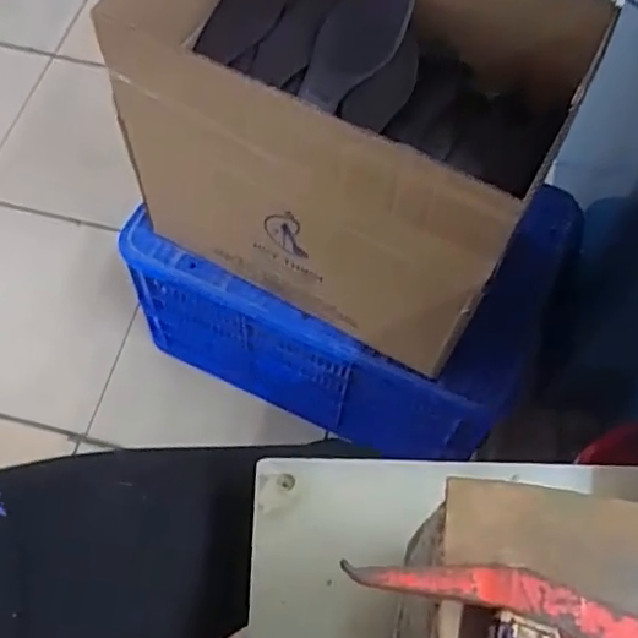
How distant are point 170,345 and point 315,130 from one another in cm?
64.2

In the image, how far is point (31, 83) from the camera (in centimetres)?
143.7

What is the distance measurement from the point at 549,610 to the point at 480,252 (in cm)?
43.8

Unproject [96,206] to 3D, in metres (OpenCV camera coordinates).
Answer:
(-0.428, -0.216, 1.337)

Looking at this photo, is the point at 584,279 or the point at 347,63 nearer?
the point at 347,63

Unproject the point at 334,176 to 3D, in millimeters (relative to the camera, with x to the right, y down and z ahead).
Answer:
(15, -136, 669)

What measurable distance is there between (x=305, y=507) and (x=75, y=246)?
1.009m

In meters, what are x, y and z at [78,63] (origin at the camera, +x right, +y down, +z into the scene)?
(-0.500, -0.534, 1.448)

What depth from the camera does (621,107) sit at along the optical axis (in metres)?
1.231

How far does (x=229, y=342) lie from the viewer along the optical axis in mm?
1078

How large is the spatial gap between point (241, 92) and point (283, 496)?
372 millimetres

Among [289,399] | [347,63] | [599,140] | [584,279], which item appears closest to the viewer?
[347,63]

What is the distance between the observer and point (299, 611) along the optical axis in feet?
1.399

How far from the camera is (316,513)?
17.88 inches

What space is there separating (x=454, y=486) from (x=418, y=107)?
578mm

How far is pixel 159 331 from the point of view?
1.156 meters

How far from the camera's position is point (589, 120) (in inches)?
50.72

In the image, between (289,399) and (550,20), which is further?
(289,399)

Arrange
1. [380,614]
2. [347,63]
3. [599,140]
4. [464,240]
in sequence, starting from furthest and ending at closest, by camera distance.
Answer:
[599,140] → [347,63] → [464,240] → [380,614]

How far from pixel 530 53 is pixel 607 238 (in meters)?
0.313

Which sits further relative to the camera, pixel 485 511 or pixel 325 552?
pixel 325 552

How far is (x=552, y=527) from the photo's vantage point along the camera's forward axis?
0.987 feet

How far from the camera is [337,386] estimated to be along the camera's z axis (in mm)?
1014
